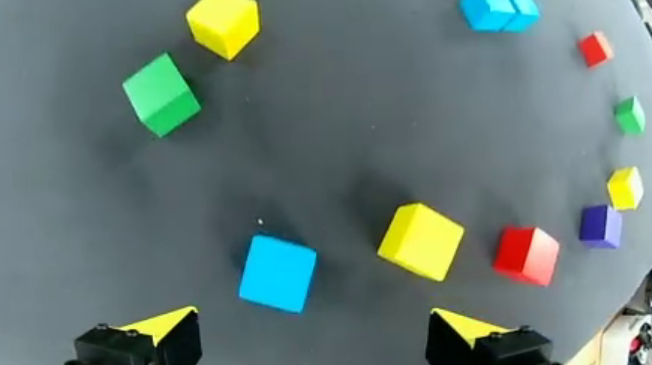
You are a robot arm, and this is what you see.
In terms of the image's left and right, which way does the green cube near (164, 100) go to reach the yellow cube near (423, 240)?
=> right
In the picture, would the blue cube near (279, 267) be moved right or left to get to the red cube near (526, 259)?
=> right
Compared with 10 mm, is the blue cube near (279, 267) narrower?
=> no
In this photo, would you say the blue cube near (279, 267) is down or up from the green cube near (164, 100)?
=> down
